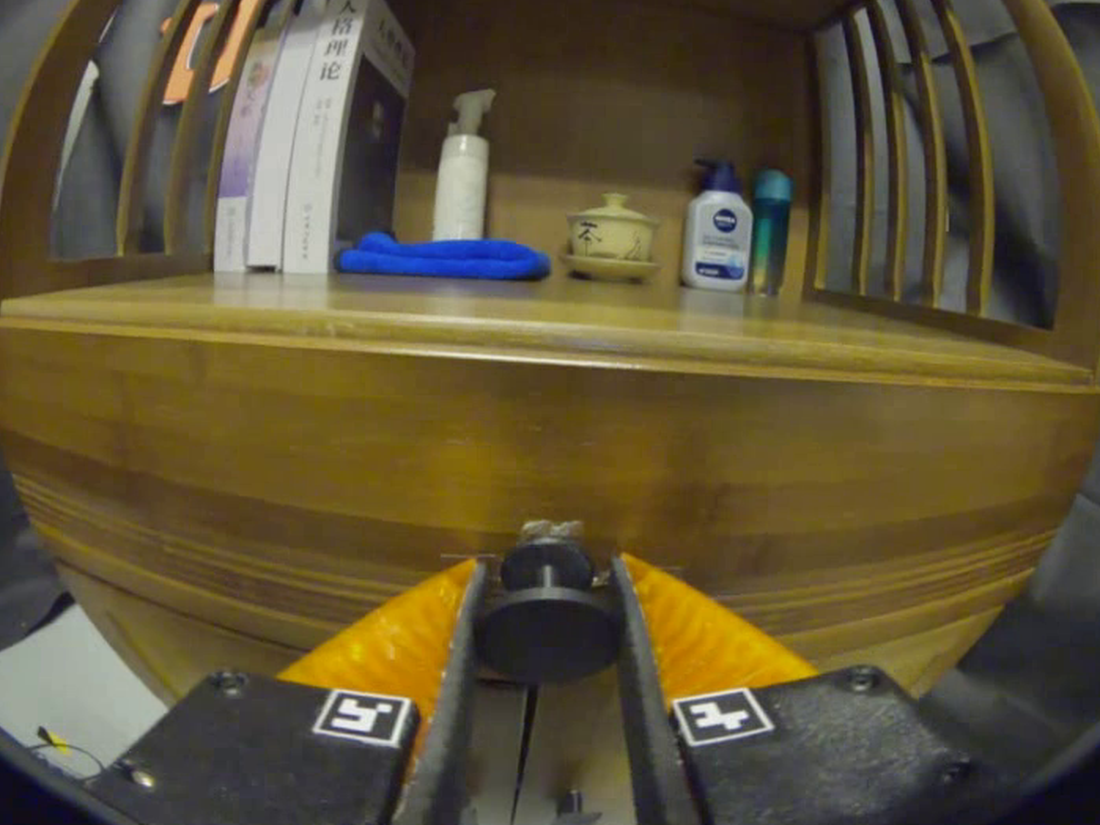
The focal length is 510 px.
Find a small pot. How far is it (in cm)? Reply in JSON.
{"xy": [608, 229], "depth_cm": 39.7}
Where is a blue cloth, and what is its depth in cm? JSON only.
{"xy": [454, 257], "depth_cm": 33.4}
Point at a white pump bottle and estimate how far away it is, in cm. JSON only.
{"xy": [460, 170], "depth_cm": 40.6}
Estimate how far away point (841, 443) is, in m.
0.135
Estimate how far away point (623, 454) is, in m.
0.134
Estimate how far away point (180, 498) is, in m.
0.136
